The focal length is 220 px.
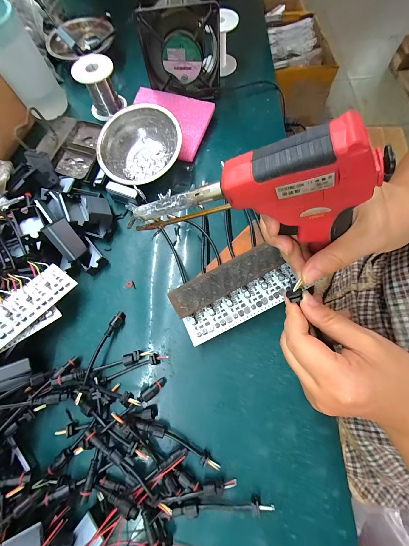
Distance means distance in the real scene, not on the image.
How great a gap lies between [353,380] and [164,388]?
196mm

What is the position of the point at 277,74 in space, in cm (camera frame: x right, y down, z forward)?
(27.6, -74.7, 84.2)

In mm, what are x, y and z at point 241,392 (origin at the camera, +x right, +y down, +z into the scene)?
(42, 136, 256)

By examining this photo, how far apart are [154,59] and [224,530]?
611 mm

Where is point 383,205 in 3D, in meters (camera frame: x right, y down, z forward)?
(0.127, -0.048, 0.159)

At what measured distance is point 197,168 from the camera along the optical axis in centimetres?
36.6

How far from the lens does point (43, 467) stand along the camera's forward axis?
0.784 feet

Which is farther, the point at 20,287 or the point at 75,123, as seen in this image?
the point at 75,123

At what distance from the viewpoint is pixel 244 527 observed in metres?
0.217

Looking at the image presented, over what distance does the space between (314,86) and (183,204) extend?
1.073 meters

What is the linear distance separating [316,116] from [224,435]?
121.8cm

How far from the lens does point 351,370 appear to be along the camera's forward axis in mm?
149

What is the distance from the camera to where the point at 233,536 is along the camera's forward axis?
0.706 feet

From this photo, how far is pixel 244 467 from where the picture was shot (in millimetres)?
235

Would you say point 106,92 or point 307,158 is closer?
point 307,158

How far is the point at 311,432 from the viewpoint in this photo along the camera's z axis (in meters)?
0.239

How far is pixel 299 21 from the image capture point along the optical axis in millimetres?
937

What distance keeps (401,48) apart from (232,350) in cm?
224.1

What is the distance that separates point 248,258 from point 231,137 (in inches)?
9.71

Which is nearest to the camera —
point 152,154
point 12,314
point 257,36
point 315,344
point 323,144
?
point 323,144

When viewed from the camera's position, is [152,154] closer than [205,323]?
No

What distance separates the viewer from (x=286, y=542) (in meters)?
0.212

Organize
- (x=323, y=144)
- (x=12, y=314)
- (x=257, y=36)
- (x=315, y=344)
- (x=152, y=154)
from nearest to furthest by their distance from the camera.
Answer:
(x=323, y=144)
(x=315, y=344)
(x=12, y=314)
(x=152, y=154)
(x=257, y=36)
